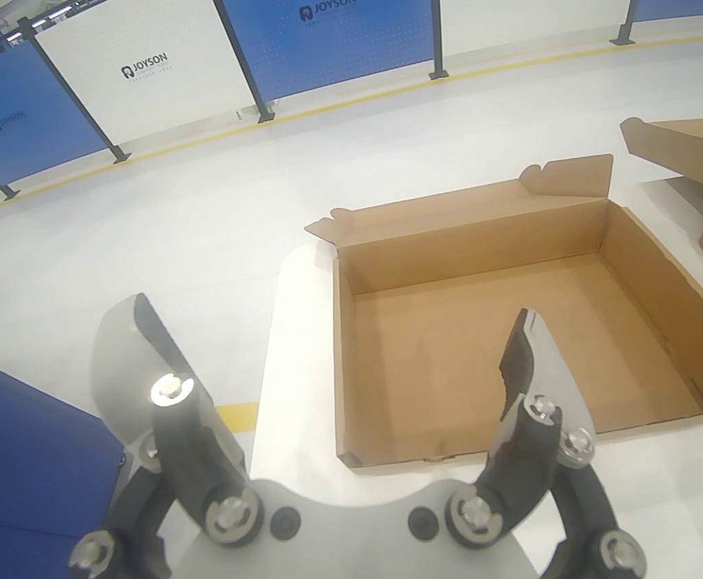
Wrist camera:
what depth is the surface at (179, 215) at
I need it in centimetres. 212.7 centimetres.
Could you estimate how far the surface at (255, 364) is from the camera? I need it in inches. 50.3 inches.
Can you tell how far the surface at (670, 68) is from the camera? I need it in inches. 80.9 inches.
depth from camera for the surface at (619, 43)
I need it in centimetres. 242.1 centimetres.
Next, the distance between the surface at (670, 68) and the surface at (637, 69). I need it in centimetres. 23.0 centimetres.
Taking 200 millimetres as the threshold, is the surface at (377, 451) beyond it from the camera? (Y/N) Y.
